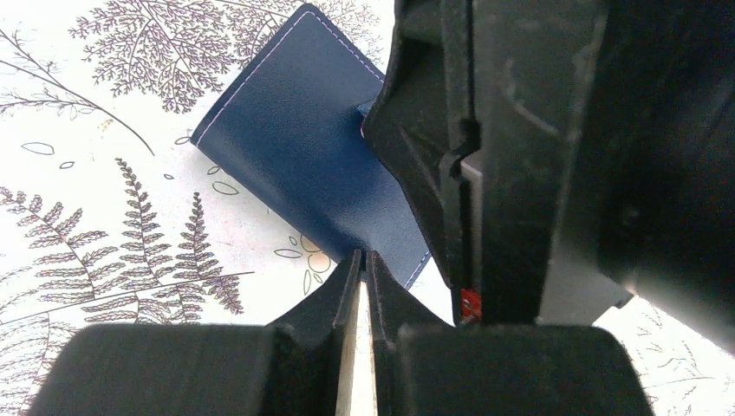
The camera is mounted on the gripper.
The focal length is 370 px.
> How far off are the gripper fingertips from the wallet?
58mm.
